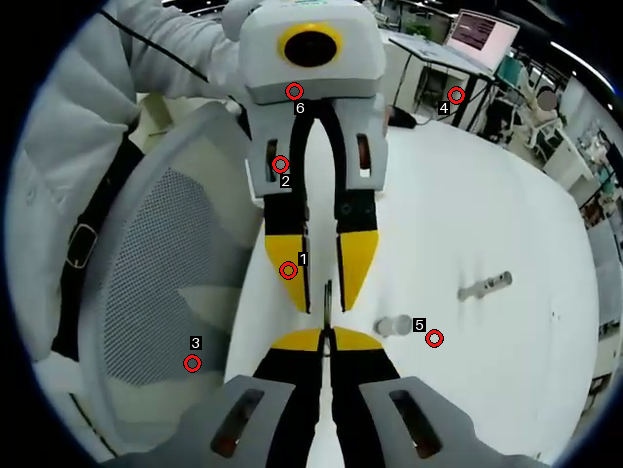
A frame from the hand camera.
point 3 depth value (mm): 184
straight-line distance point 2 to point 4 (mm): 2160
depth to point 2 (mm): 108
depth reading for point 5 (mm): 204
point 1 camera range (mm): 109
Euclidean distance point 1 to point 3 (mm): 214
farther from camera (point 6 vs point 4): point 4
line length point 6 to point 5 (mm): 281
